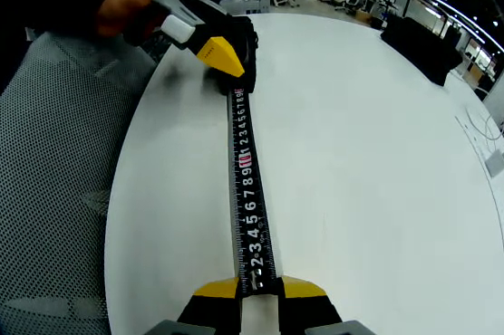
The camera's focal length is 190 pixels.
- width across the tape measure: 2 centimetres
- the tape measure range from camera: 12 centimetres
